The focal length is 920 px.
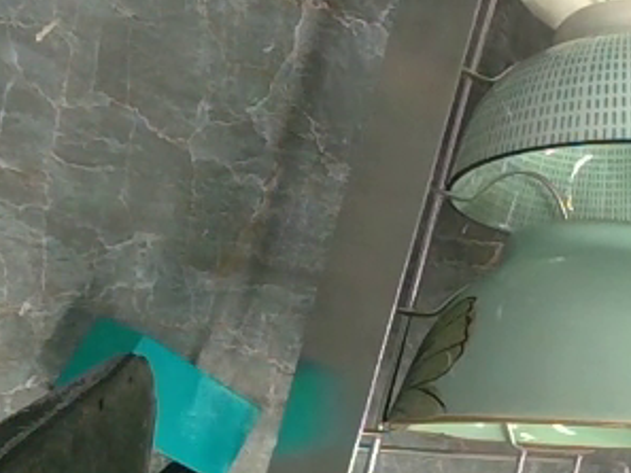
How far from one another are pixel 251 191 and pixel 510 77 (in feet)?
0.291

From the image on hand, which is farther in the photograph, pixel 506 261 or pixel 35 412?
pixel 506 261

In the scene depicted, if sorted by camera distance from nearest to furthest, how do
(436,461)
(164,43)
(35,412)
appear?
(35,412) → (164,43) → (436,461)

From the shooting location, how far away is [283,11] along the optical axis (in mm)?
291

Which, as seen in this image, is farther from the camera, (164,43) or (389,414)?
(164,43)

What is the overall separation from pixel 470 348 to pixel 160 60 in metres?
0.119

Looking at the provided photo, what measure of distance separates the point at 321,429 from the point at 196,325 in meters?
0.061

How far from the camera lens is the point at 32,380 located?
256 mm

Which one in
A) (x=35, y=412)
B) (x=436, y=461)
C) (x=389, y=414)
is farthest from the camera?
(x=436, y=461)

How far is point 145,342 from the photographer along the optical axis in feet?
0.828

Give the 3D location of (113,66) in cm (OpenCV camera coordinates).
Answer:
(-5.4, -4.6, 25.8)

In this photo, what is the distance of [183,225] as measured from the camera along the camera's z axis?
280 mm

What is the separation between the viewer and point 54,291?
0.841 feet

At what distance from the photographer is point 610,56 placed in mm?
248

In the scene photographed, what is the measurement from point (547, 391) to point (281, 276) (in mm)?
112

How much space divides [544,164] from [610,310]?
0.158ft

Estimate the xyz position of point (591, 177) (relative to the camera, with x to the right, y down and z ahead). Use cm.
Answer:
(8.1, -1.7, 26.3)

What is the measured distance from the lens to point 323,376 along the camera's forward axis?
25.2 cm

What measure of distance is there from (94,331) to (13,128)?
6.0 centimetres

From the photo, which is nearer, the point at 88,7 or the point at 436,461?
the point at 88,7

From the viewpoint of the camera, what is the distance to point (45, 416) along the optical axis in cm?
11.5

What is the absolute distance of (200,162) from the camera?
28.0 cm

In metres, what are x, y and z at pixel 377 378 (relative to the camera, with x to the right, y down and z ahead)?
(0.018, 0.040, 0.256)
